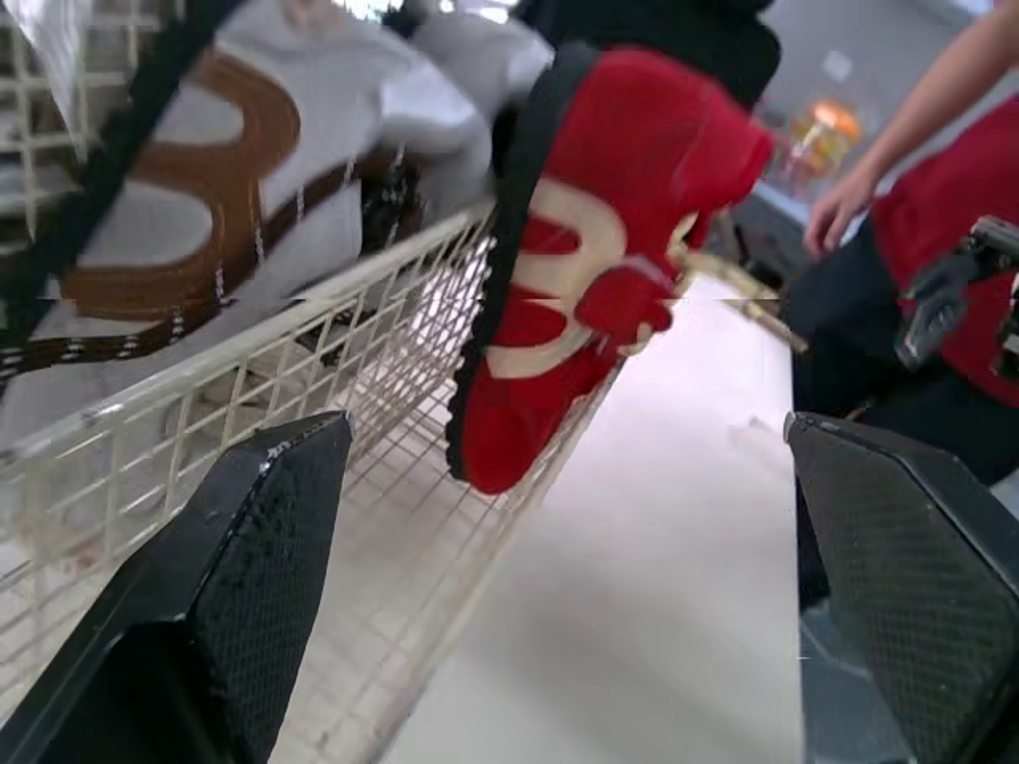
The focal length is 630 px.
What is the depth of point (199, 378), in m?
0.114
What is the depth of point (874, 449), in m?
0.077
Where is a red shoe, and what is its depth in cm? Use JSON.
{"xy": [631, 144], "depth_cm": 17.5}
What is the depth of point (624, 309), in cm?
19.5
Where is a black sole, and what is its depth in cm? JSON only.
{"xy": [538, 120], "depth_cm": 17.6}
